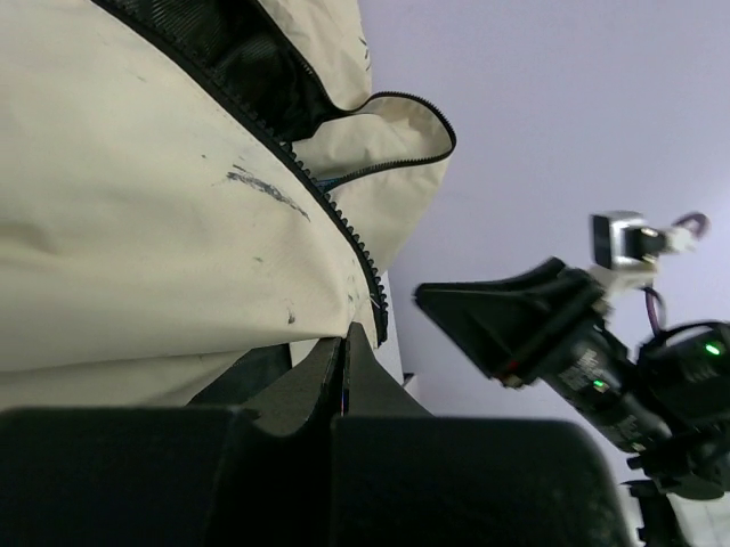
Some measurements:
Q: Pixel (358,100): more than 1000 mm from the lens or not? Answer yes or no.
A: No
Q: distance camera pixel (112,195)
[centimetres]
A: It's about 10.6 cm away.
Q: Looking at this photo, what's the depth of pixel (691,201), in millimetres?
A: It's 645 mm away.
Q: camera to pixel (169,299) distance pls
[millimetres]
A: That's 110 mm.
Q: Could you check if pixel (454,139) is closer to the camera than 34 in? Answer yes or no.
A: Yes
